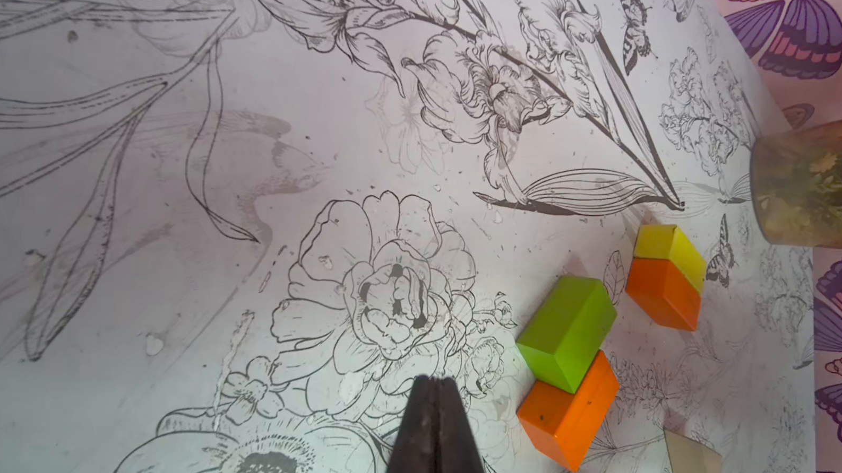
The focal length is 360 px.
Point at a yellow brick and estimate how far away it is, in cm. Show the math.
Position in the image: (669, 247)
Endpoints: (638, 231), (705, 269)
Size in pixels = √((705 − 638)² + (269 − 231)²) = 77 px
Physical size ≈ 6.6 cm
Depth = focal length × physical size / size in pixels = 360 × 6.6 / 77 = 30.9 cm
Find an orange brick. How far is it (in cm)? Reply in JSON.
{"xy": [568, 412], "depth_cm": 20.3}
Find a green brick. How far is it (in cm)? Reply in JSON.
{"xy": [566, 330], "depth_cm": 21.1}
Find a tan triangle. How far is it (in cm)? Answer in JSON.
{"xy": [693, 467], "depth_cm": 29.4}
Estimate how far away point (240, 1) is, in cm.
15.4
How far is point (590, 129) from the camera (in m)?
0.29
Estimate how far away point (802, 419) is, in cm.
51.2
